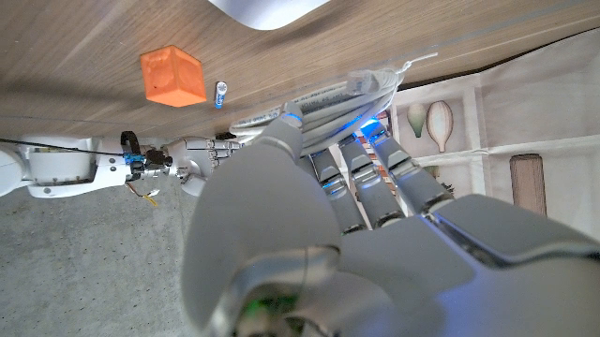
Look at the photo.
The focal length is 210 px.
So how far away from us is the marker located at 220,94 in this picture?
Options: 41 cm | 26 cm | 107 cm | 66 cm
41 cm

For this image, determine the depth of point 140,274.
Options: 165 cm | 340 cm | 80 cm | 39 cm
80 cm

What distance separates the block located at 172,77 from the camera?
Options: 57 cm | 27 cm | 39 cm | 83 cm
27 cm

